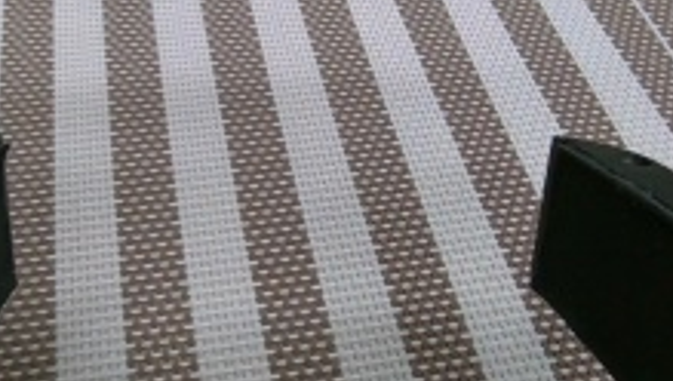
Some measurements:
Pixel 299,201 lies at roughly 0.12 metres from the camera.
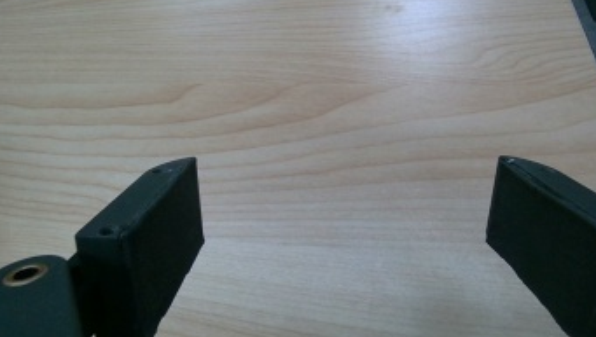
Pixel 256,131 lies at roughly 0.18 metres from the camera.
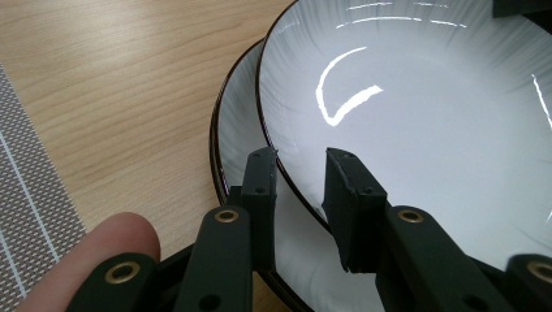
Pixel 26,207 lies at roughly 0.12 metres from the camera.
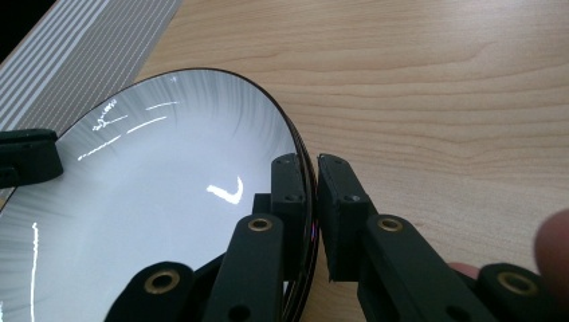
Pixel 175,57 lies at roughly 0.27 metres from the camera.
